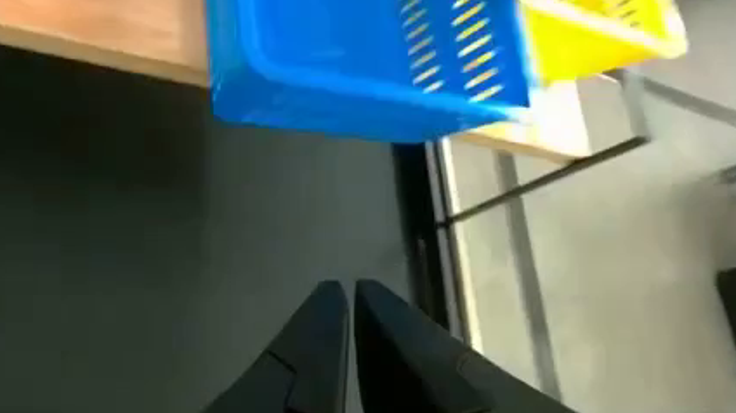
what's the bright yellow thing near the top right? it looks like a yellow plastic basket.
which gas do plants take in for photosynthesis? carbon dioxide
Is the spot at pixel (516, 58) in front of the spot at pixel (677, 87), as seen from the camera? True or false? true
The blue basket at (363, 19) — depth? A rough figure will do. 25 cm
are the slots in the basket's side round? no, they're elongated
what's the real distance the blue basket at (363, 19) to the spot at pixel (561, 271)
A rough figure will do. 176 cm
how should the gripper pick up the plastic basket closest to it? pinch it gently by one of its side walls and keep it level as you lift.
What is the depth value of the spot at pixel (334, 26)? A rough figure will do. 24 cm
